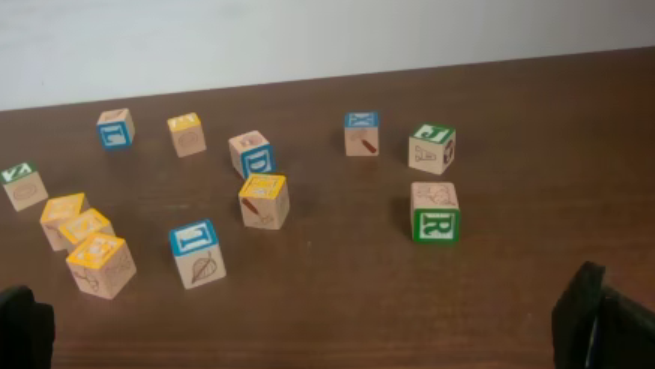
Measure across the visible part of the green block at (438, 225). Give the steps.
True size ≈ 3.0 cm
Edges: (412, 225), (457, 225)
Size in the image = 457 − 412 = 45 px
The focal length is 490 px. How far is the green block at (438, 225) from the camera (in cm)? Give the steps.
Distance = focal length × true size / size in the image = 490 × 3.0 / 45 = 32.7 cm
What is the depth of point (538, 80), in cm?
54.9
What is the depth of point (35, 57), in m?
0.626
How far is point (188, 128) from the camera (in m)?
0.485
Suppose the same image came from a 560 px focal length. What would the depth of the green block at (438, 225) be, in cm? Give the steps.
Distance = focal length × true size / size in the image = 560 × 3.0 / 45 = 37.3 cm
